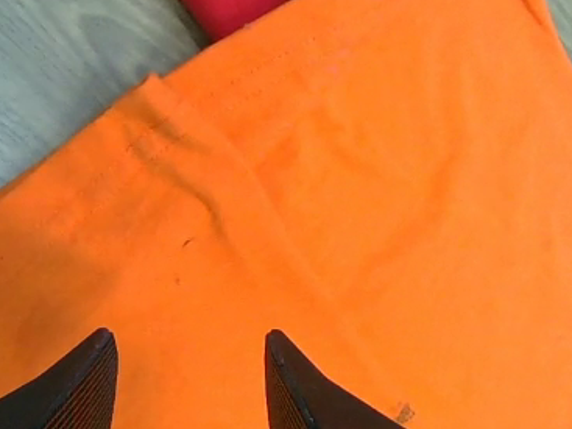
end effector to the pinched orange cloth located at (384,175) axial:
11.4 centimetres
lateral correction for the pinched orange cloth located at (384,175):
right
